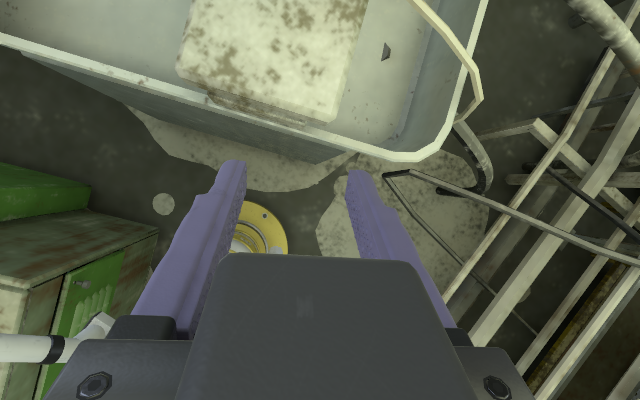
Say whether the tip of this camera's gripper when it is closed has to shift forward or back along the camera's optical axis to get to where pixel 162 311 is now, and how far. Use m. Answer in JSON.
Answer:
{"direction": "back", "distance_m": 0.092}

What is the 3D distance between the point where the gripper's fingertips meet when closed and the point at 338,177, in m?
1.256

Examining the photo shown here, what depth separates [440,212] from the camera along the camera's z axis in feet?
4.860

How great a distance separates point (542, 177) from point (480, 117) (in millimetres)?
370

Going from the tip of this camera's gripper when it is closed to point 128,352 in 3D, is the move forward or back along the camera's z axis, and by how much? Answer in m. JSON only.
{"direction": "back", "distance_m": 0.112}

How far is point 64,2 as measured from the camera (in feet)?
1.793

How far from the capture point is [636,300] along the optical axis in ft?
4.778

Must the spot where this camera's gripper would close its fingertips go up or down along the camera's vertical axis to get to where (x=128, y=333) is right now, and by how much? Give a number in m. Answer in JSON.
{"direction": "down", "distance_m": 0.038}

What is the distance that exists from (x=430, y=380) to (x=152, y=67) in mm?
662

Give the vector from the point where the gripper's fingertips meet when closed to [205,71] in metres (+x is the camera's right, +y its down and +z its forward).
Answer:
(-0.115, -0.132, 0.194)

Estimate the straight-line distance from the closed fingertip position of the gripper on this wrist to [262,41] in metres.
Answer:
0.265

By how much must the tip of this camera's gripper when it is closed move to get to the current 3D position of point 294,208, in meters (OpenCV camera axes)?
(-0.098, 0.047, 1.236)

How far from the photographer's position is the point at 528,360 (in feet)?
3.457

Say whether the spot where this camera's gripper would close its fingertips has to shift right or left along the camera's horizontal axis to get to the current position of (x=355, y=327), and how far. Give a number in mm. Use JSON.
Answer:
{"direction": "right", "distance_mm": 16}

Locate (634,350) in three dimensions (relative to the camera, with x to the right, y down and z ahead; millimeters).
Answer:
(1413, 676, 1472)

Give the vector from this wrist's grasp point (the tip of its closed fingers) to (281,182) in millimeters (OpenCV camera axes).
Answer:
(-152, -64, 1223)

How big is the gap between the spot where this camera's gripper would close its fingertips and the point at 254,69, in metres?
0.249

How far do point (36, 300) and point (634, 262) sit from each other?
4.186 feet

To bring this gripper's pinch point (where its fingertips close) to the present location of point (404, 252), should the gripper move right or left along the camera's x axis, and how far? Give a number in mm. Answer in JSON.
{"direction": "right", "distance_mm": 39}

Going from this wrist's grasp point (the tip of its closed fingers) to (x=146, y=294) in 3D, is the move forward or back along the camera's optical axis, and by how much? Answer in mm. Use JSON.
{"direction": "back", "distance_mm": 87}
